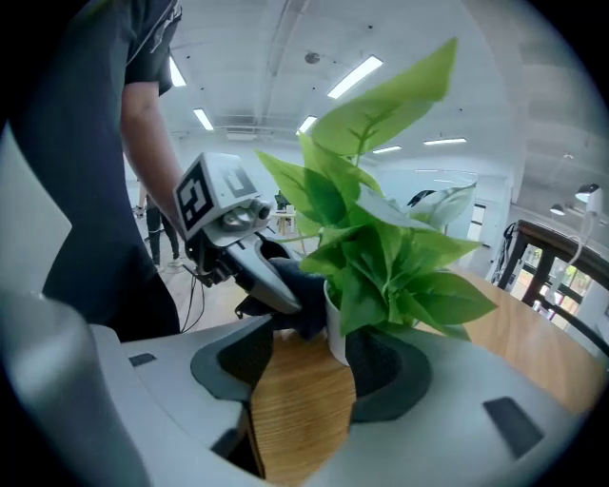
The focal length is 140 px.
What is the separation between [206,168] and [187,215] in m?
0.057

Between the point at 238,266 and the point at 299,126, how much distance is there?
4.971 meters

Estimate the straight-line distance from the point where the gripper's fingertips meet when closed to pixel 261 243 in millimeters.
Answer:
108

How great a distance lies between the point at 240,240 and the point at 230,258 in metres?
0.027

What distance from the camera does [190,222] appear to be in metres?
0.131

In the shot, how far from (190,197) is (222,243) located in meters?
0.063

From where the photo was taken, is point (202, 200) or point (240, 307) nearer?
point (202, 200)

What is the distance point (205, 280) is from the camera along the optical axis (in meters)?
0.179

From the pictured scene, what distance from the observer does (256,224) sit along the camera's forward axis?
18.5 cm

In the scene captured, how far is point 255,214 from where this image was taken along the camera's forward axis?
17.4 centimetres

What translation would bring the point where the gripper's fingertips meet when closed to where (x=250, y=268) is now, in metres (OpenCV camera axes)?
(-0.053, -0.028, 0.035)

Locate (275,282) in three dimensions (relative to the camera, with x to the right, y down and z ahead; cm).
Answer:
(-3.6, 4.0, 15.0)

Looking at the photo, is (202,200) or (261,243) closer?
(202,200)

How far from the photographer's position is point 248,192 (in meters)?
0.165

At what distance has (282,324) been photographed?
0.166 metres

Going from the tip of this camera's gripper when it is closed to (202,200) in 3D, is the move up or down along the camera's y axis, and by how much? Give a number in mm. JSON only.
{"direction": "up", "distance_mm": 98}

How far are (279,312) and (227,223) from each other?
4.70 inches

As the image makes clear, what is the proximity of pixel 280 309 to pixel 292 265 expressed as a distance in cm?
5.3

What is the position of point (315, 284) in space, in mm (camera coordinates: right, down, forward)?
(8, 44, 154)

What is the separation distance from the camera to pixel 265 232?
0.662 feet

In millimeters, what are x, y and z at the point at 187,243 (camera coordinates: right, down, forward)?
(-142, -1, 140)

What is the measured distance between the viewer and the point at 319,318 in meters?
0.152

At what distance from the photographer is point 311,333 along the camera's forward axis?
0.509ft
